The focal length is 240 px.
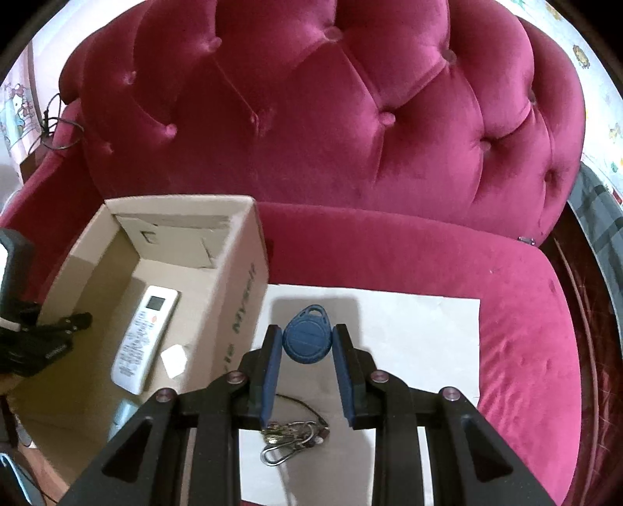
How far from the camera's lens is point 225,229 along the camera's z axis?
0.749ft

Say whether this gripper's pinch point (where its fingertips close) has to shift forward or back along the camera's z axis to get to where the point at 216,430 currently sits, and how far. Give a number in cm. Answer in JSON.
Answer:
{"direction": "back", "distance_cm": 7.8}

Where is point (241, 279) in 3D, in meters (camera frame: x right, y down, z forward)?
(-0.054, 0.009, 0.189)

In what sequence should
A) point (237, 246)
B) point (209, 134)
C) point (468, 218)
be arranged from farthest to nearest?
point (468, 218)
point (209, 134)
point (237, 246)

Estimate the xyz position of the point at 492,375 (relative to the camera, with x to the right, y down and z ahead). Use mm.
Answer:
(225, 130, 204)

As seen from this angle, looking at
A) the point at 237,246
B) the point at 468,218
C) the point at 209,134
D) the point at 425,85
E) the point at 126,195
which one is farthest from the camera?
the point at 126,195

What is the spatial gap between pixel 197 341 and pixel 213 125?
33.0 centimetres

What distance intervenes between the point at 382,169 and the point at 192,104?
0.318 metres

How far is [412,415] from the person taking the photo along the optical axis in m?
0.056

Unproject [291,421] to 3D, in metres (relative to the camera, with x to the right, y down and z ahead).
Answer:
(-0.015, 0.145, 0.194)

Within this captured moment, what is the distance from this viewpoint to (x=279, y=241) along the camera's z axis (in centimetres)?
32.4

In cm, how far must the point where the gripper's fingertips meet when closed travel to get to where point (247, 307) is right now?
9.9

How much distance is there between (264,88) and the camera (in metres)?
0.260

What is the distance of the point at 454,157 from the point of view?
0.288 m

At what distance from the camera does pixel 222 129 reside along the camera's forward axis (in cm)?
30.6

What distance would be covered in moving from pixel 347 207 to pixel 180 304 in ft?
0.944

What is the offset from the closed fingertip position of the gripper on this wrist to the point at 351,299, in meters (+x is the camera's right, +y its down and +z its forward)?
(0.047, -0.003, 0.126)

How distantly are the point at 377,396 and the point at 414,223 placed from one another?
336 millimetres

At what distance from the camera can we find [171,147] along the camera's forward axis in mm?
335

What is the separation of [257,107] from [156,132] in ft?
0.675

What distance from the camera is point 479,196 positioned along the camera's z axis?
318 millimetres

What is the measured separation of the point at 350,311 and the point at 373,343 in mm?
42

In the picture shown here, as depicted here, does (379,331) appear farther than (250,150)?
No

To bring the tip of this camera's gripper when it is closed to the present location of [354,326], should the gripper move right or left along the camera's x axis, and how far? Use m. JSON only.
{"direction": "right", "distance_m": 0.048}

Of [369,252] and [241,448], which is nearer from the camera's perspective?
[241,448]

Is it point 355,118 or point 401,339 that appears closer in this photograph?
point 401,339

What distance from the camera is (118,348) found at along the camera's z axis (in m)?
0.220
